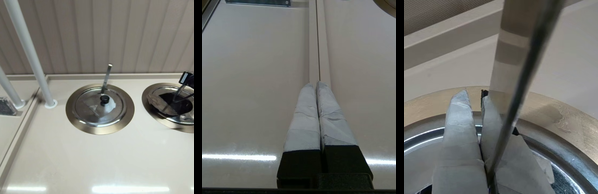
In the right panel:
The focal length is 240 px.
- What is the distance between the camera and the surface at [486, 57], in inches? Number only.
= 9
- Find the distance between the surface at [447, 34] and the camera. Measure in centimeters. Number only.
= 23
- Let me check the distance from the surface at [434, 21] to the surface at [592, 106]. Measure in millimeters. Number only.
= 165
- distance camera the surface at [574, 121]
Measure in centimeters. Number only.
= 20
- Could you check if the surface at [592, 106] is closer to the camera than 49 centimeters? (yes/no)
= yes
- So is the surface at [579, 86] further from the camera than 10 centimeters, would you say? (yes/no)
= yes
